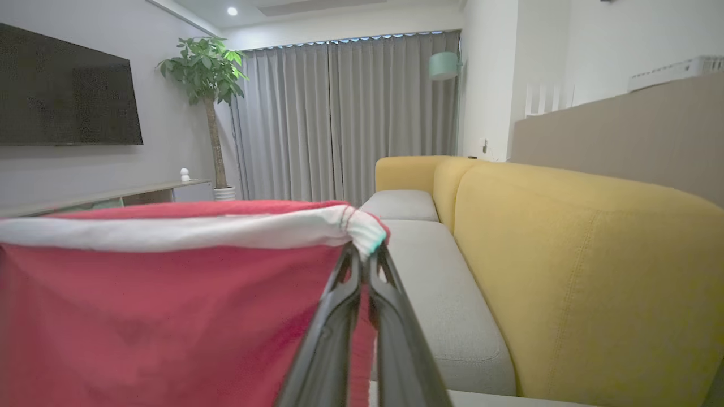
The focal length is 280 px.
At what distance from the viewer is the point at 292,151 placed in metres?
3.84

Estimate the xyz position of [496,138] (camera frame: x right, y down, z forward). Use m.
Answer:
(0.883, -0.585, 1.828)

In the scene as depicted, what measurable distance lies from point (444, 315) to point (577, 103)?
1.38m

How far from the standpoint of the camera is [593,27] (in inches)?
48.49

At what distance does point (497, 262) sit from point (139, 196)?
9.839 feet

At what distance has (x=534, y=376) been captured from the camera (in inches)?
21.48

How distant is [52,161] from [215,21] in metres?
2.58

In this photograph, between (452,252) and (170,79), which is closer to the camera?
(452,252)

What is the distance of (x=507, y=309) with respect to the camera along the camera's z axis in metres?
0.67

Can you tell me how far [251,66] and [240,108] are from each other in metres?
0.57

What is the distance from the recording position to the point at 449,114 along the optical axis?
343.0 cm

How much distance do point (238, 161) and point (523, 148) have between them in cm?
368.9

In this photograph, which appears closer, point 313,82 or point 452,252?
point 452,252

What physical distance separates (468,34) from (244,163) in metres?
3.19

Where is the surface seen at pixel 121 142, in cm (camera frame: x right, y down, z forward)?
(-203.1, -71.2, 228.8)

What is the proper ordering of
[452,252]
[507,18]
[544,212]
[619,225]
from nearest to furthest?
[619,225] → [544,212] → [452,252] → [507,18]

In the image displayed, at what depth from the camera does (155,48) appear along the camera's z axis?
2.63 m

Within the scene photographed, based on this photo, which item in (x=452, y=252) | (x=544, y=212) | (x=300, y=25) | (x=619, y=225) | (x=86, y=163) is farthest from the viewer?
(x=300, y=25)

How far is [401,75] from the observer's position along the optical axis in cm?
339.7

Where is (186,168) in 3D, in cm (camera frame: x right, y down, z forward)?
(-196.7, -65.7, 308.4)

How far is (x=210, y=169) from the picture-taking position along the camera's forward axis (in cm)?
343.1

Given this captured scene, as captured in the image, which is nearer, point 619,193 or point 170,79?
point 619,193

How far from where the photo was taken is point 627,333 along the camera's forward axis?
429mm
